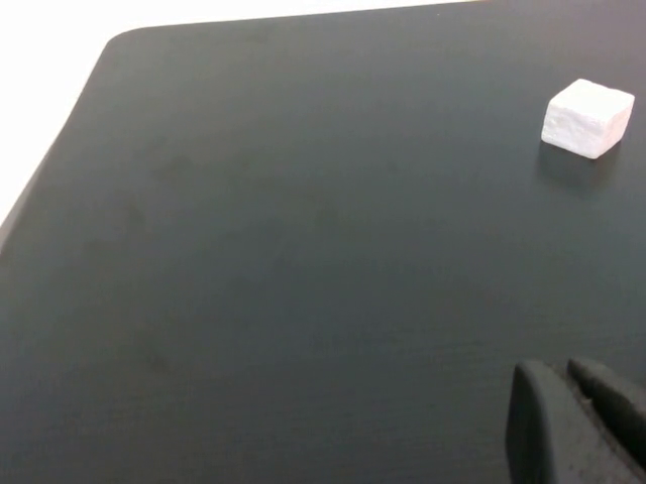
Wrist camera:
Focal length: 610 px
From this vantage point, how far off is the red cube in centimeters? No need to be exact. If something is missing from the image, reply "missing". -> missing
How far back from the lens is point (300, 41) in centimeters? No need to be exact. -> 52 cm
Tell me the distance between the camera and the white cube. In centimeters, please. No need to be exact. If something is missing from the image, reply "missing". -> 35 cm
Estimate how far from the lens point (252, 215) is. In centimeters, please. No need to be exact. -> 33 cm
